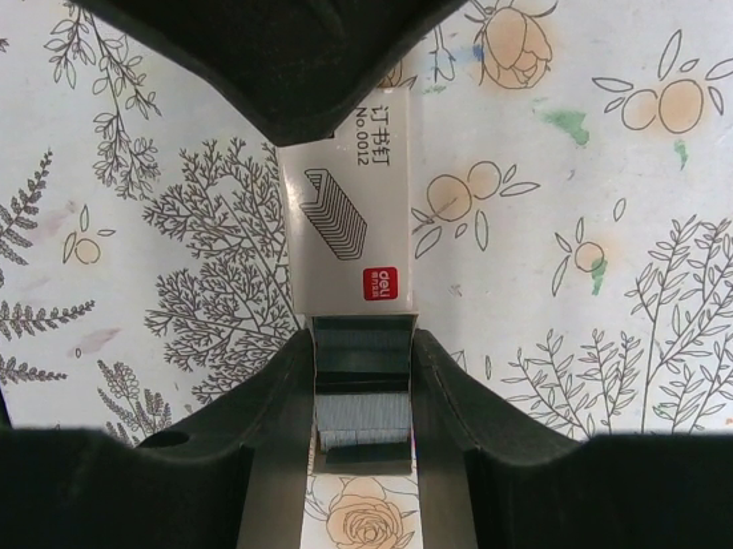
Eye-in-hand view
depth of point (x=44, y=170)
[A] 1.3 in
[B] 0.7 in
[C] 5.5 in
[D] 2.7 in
[C]
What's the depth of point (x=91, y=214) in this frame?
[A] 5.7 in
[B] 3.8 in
[A]
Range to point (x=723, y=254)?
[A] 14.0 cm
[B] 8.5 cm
[A]
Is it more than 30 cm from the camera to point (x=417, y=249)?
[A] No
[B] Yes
[A]
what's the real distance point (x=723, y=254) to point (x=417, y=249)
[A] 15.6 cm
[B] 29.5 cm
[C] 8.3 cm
[C]
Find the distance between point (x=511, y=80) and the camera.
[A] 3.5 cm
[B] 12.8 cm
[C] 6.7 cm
[B]
